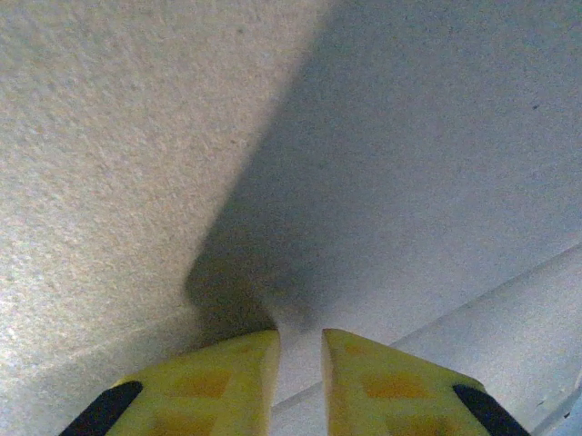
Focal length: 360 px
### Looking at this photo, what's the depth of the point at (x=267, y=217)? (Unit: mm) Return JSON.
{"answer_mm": 73}

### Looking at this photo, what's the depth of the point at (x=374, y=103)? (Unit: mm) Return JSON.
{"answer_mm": 71}

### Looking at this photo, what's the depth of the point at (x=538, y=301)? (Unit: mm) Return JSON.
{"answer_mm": 169}

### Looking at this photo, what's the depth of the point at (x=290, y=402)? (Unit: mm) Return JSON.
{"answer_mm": 112}

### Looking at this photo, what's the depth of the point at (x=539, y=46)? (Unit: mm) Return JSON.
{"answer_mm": 84}

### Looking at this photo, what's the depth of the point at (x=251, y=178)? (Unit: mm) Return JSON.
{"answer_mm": 66}

